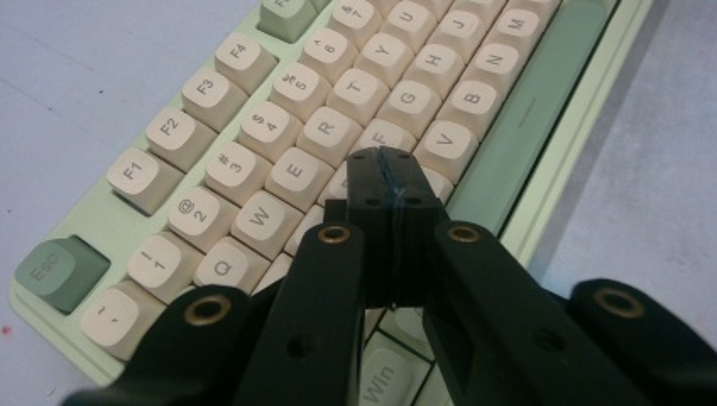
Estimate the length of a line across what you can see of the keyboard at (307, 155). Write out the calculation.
Physical size ≈ 20.8 cm
Edge pixels: (57, 227), (620, 67)
Size in the image = √((620 - 57)² + (227 - 67)²) = 585 px
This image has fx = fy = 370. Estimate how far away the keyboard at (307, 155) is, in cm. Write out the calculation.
Depth = focal length · physical size / size in the image = 370 · 20.8 / 585 = 13.2 cm
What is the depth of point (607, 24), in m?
0.140
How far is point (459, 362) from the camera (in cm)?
7.0
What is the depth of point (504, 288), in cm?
6.2
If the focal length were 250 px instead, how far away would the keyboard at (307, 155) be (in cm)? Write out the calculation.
Depth = focal length · physical size / size in the image = 250 · 20.8 / 585 = 8.9 cm
